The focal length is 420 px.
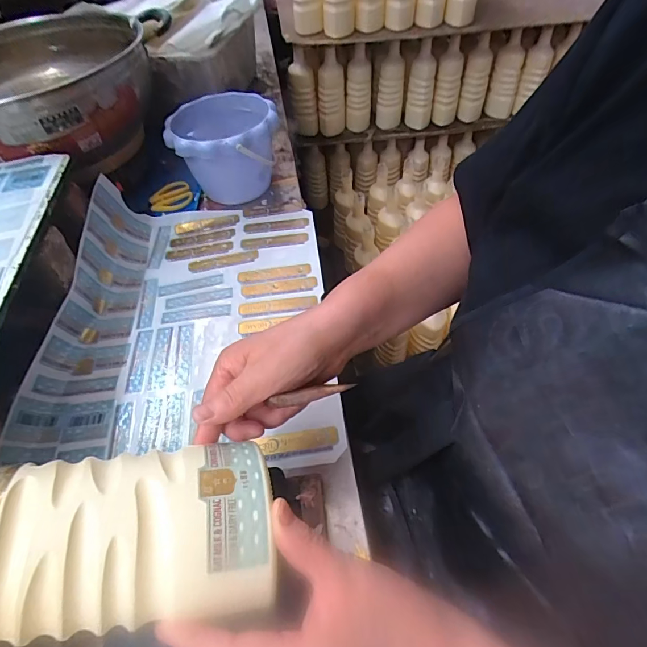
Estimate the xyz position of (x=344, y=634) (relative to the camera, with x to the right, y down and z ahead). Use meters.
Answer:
(0.011, 0.156, 0.208)

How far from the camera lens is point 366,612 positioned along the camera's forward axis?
0.219 metres

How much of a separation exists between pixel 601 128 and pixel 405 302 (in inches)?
6.98

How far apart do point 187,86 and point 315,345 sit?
2.102 ft

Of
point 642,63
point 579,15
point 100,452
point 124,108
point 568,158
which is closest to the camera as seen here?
point 642,63

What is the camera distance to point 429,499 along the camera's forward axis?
35.1cm

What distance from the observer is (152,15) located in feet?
1.946

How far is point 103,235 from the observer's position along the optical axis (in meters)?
0.528

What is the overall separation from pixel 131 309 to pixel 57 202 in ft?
0.459

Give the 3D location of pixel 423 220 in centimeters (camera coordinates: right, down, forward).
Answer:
(9.3, -9.5, 38.6)

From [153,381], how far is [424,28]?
1120mm

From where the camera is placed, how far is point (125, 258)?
55.6 centimetres

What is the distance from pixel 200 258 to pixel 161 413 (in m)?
0.227

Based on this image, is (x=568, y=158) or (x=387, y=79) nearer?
(x=568, y=158)

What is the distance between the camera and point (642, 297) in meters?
0.192

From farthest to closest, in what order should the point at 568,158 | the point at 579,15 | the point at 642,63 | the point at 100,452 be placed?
the point at 579,15
the point at 100,452
the point at 568,158
the point at 642,63

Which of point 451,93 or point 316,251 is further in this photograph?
point 451,93

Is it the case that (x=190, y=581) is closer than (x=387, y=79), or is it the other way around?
(x=190, y=581)

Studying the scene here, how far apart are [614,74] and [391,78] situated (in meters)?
1.144

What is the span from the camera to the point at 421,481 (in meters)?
0.364

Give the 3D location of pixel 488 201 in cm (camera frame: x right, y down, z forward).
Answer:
(12.2, -9.0, 30.7)

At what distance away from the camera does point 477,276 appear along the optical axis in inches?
12.02

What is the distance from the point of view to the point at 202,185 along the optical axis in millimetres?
619
